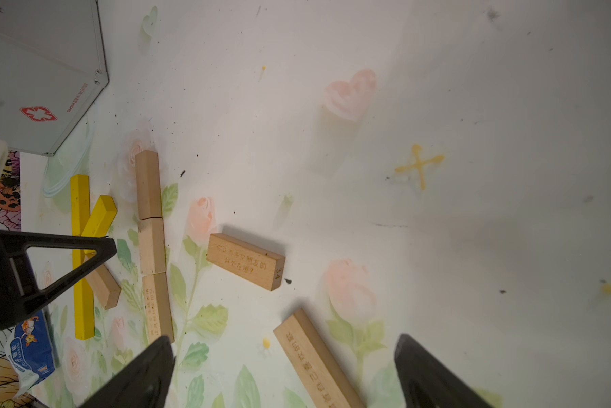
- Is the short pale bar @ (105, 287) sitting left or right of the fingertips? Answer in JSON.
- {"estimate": "left"}
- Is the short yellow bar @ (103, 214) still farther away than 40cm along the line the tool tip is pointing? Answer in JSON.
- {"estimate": false}
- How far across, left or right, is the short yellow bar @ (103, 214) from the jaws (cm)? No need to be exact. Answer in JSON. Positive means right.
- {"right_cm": -26}
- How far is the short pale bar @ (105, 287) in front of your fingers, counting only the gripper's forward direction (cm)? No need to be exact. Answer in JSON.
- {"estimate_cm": 17}
